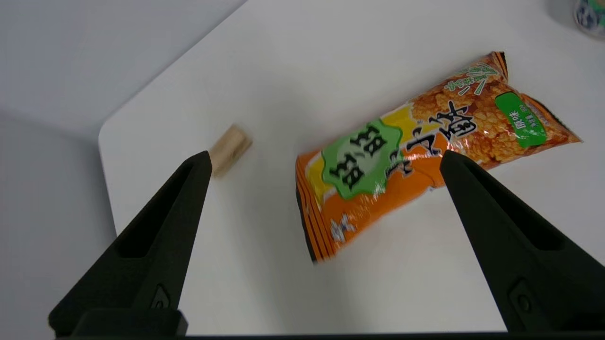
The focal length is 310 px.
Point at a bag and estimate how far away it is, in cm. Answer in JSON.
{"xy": [426, 146], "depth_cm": 23.0}
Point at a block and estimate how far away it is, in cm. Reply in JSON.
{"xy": [230, 148], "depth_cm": 35.0}
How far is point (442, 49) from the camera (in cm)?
29.4
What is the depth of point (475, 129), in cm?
22.2
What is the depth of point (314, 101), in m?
0.34
